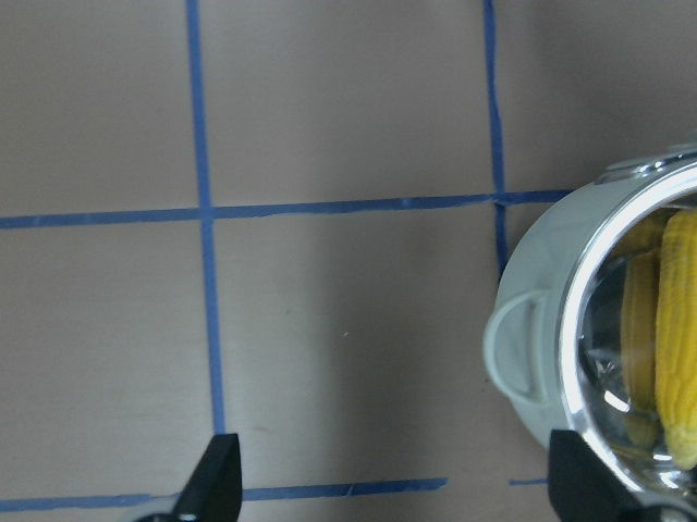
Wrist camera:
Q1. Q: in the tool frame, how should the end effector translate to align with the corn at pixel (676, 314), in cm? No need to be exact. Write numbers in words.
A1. Right twenty-one centimetres; up zero centimetres

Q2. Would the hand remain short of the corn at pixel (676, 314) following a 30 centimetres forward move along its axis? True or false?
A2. False

